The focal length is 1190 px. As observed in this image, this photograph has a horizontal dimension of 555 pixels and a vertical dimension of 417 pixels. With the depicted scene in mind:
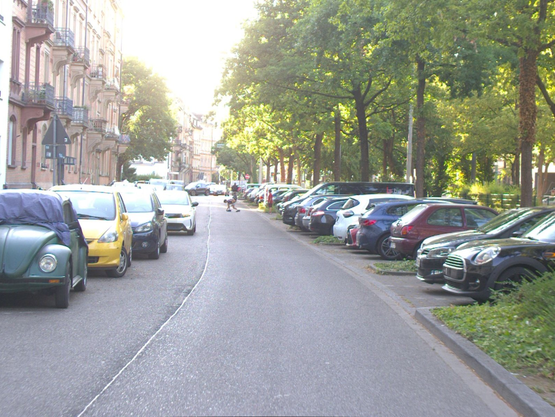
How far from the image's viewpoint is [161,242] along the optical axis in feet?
80.2

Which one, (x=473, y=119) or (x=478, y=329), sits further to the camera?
(x=473, y=119)

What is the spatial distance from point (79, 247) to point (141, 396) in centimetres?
674

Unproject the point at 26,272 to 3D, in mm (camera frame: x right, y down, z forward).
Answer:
(-3069, 779, 14485)

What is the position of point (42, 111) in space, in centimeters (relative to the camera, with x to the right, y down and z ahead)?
(-1057, -433, 5334)

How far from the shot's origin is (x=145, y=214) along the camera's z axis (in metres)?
25.1

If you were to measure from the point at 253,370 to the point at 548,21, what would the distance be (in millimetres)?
17150

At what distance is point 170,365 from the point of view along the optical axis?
10514 millimetres

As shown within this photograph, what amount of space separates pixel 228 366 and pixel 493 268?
642 cm

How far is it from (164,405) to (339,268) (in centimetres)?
1688

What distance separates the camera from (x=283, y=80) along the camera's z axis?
4872 cm

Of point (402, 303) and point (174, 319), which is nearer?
point (174, 319)

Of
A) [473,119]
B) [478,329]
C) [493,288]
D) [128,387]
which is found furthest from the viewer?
[473,119]

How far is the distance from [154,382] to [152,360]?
1269 millimetres

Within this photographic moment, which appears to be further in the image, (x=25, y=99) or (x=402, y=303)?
(x=25, y=99)

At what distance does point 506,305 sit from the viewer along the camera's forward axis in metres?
14.6

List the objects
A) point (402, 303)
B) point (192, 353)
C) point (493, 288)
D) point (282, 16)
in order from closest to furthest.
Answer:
point (192, 353), point (493, 288), point (402, 303), point (282, 16)

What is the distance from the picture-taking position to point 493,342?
37.6 ft

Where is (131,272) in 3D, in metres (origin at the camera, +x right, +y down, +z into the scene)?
(-2.46, 1.07, 20.01)

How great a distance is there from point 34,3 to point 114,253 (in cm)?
3484

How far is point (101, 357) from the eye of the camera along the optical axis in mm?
10973

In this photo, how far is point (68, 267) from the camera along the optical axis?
14.7 metres

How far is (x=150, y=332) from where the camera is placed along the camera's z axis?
42.4ft
